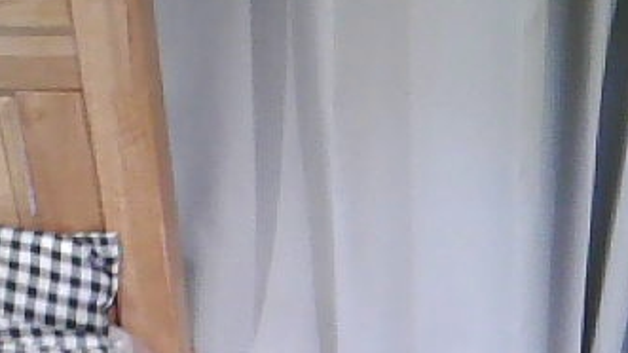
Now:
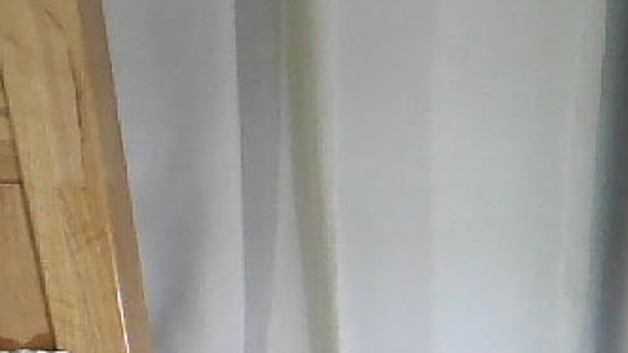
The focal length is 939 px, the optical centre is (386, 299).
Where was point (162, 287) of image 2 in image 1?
[188, 190]
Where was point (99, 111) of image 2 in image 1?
[144, 32]
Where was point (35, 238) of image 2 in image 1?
[91, 137]
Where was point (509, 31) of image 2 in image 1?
out of view
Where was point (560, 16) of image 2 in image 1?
out of view
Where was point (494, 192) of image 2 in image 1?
[462, 109]
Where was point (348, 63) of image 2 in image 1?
out of view
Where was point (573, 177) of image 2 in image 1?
[526, 95]
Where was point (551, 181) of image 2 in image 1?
[508, 99]
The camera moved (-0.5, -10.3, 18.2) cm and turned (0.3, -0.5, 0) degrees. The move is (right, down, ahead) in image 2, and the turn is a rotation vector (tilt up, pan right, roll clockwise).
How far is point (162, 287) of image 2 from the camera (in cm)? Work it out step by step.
Match in image 1: (188, 190)
Lens distortion: small
Without the rotation = (188, 190) rotated by (-0.3, 0.5, 0) degrees = (197, 195)
Disparity in y = 195 - 287 = -92 px
Pixels from centre = 195 - 299 = -104 px
Depth = (focal length · move down - pixels from centre · move ahead) / disparity = (939 · (-10.3) - (-104) · 18.2) / (-92) = (-9671.7 - (-1892.8)) / (-92) = -7778.9 / (-92) = 84.6 cm
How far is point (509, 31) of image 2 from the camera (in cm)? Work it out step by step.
Match in image 1: out of view, so can't triangulate
Depth by eye ≈ 76.6 cm
